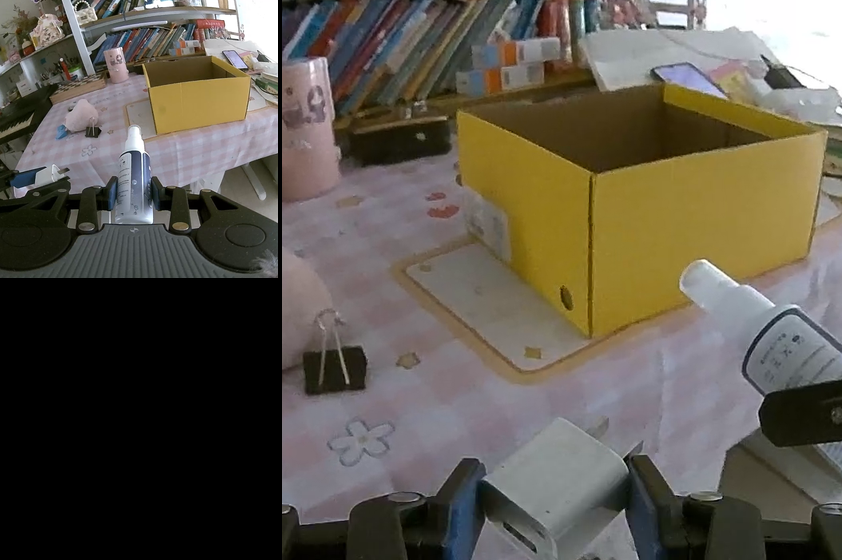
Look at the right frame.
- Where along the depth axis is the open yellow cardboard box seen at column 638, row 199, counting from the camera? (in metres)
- Around 0.38 metres.
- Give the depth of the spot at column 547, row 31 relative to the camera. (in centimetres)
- Around 104 centimetres.
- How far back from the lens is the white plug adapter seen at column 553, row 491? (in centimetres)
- Around 13 centimetres.
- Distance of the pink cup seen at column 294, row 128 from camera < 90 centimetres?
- Yes.
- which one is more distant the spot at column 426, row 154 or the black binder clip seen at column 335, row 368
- The spot at column 426, row 154.
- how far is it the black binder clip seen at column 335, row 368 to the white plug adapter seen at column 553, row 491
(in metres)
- Around 0.28 metres.
